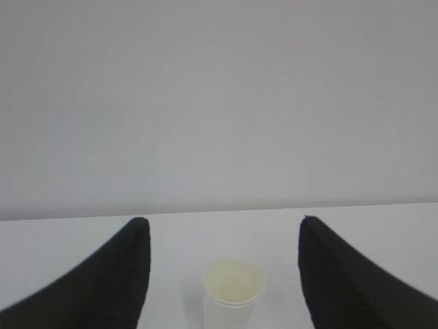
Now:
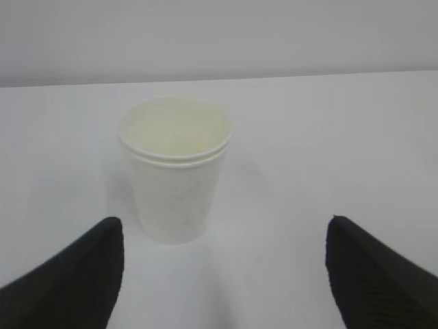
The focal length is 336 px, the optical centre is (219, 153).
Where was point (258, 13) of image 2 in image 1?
[282, 169]
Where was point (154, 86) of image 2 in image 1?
[208, 216]
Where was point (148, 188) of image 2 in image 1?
[213, 318]
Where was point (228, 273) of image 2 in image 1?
out of view
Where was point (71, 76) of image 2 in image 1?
[153, 207]
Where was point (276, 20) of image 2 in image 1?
[296, 173]
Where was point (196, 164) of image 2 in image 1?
[240, 309]
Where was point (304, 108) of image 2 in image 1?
hidden
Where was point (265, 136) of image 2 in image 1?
[284, 266]
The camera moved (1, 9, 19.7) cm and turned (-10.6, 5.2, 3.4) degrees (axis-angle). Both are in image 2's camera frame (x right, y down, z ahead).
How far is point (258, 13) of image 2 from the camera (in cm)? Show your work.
Match in image 1: (282, 169)
Lens distortion: small
Without the rotation = (282, 169) rotated by (10.6, -5.2, -3.4) degrees = (250, 104)
Disparity in y = 104 - 13 = 91 px
Pixels from centre = 104 - 153 = -49 px
Depth = (focal length · move down - pixels from centre · move ahead) / disparity = (336 · 9 - (-49) · 19.7) / 91 = (3024 - (-965.3)) / 91 = 3989.3 / 91 = 43.8 cm
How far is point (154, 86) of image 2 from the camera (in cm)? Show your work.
Match in image 1: (208, 216)
Lens distortion: small
Without the rotation = (208, 216) rotated by (10.6, -5.2, -3.4) degrees = (180, 155)
Disparity in y = 155 - 86 = 69 px
Pixels from centre = 155 - 153 = 2 px
Depth = (focal length · move down - pixels from centre · move ahead) / disparity = (336 · 9 - 2 · 19.7) / 69 = (3024 - 39.4) / 69 = 2984.6 / 69 = 43.3 cm
